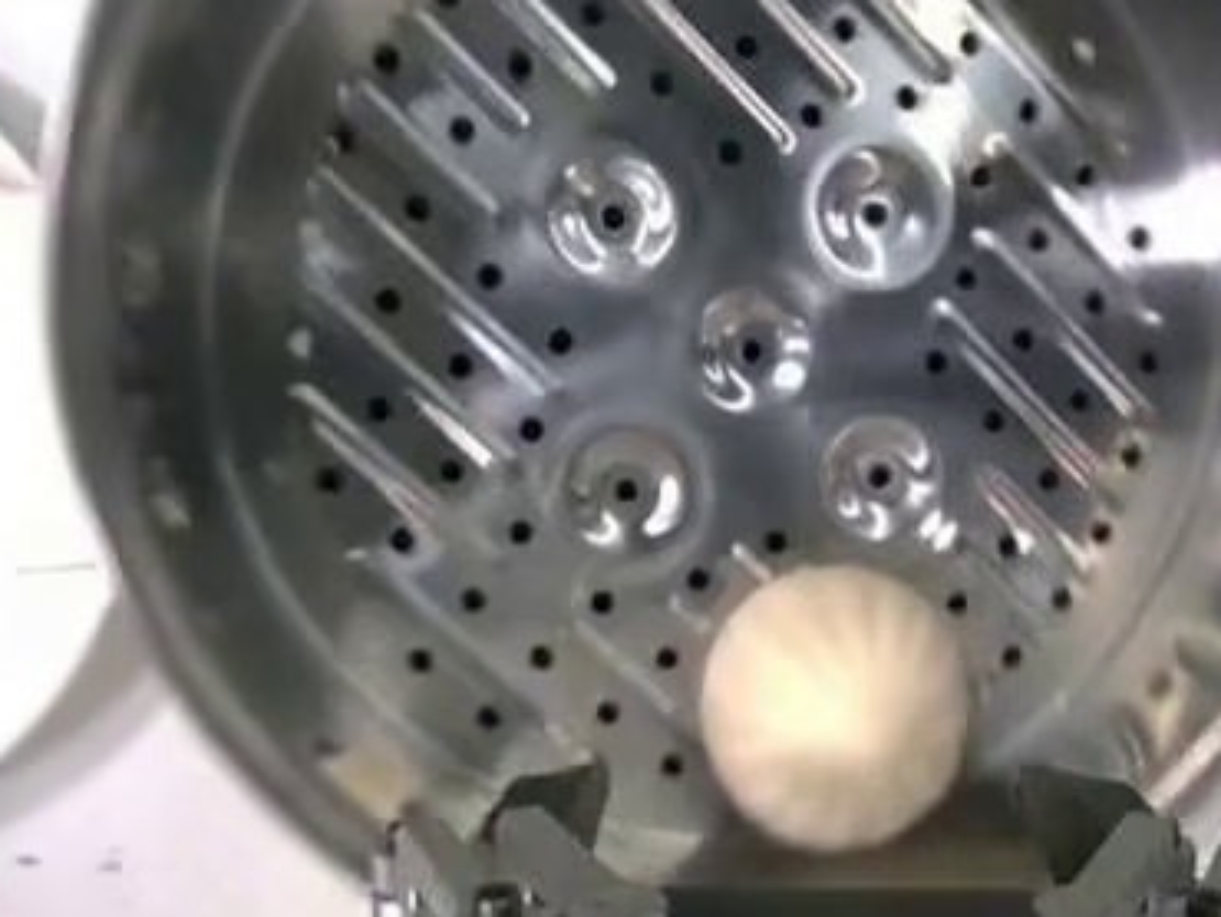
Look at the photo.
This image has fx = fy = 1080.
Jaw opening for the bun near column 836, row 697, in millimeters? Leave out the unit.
72
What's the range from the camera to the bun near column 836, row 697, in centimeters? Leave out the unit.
27.4
